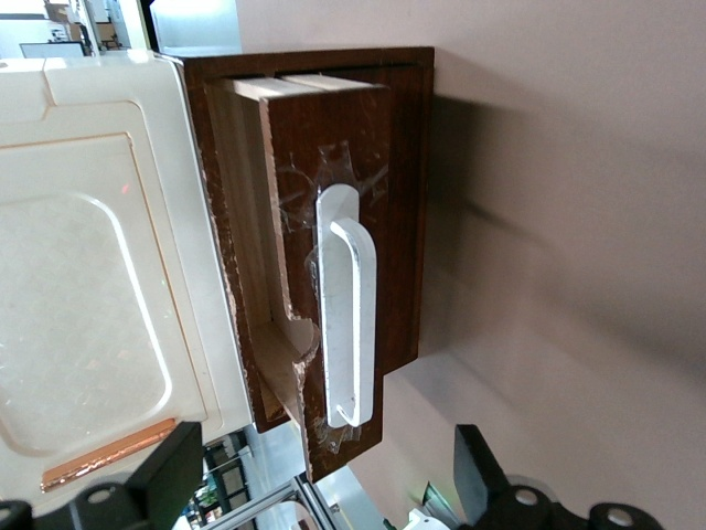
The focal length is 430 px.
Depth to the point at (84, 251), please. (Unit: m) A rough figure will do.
approx. 0.30 meters
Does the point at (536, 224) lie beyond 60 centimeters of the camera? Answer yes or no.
no
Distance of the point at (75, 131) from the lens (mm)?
approx. 265 millimeters
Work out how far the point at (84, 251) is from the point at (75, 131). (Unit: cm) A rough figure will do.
approx. 8 centimeters
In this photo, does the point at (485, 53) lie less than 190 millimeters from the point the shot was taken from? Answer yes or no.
no
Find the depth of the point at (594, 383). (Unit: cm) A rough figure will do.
approx. 33 centimeters
